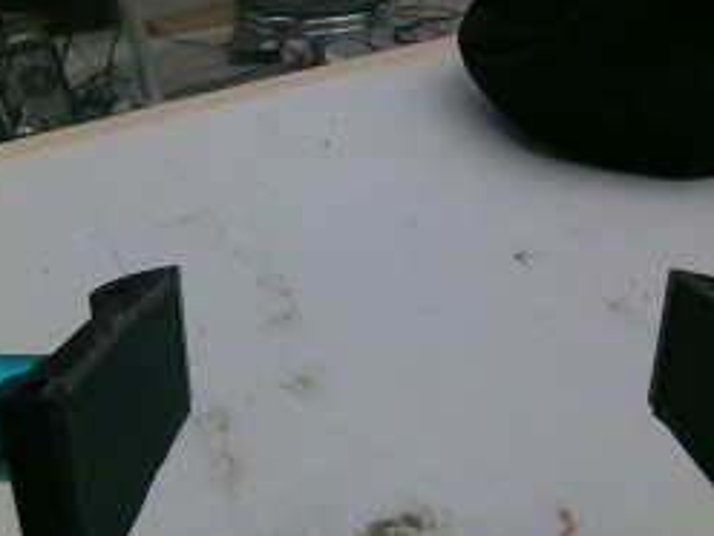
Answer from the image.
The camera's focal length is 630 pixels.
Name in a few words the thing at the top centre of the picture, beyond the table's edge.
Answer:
Base of a chair or stool
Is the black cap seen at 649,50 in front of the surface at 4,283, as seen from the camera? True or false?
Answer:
False
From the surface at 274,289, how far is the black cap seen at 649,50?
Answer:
Close to 252 millimetres.
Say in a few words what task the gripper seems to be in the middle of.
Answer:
Possibly approaching a black cloth-like item
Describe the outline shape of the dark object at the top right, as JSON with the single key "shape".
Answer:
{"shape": "rounded"}
